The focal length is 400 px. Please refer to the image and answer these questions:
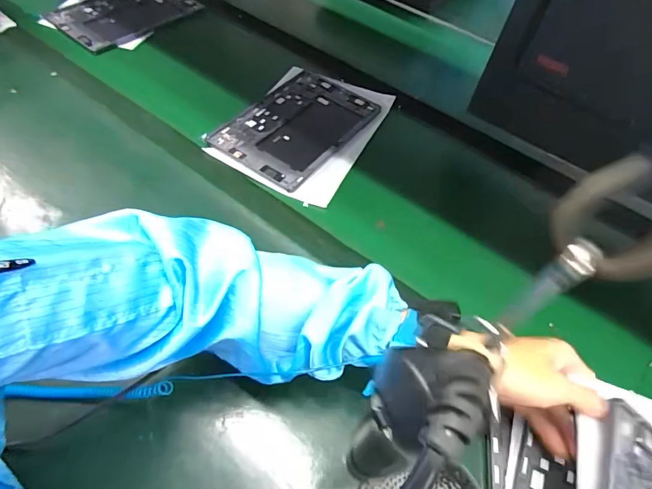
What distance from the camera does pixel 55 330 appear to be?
0.23 meters

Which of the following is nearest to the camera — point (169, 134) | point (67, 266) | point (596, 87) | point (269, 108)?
point (67, 266)

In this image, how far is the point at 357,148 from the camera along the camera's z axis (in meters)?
0.63

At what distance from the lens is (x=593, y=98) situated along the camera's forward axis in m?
0.49

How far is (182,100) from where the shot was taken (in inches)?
27.18

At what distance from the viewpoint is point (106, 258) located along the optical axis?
0.890ft

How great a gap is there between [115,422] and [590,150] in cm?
65.5

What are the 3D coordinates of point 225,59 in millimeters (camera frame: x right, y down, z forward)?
(-204, -375, 819)

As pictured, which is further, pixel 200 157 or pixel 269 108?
pixel 269 108

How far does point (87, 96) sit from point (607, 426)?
0.78 meters

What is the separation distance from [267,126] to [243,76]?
0.743ft

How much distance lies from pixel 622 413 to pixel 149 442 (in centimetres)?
41.0

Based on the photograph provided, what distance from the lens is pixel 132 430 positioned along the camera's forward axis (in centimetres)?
38.0

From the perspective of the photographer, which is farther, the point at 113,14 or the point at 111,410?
the point at 113,14

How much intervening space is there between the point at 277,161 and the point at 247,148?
5.4 centimetres

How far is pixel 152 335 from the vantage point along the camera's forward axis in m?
0.30

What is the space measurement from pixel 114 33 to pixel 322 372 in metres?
0.80

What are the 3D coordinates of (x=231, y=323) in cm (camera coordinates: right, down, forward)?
(-7.3, 6.1, 30.9)

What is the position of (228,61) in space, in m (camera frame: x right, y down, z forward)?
(-0.199, -0.372, 0.818)

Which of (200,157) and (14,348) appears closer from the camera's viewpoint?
(14,348)

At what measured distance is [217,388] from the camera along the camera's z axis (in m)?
0.41

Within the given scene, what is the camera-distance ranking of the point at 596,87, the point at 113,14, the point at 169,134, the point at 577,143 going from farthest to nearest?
the point at 113,14
the point at 169,134
the point at 577,143
the point at 596,87

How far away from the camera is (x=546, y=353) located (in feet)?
1.03
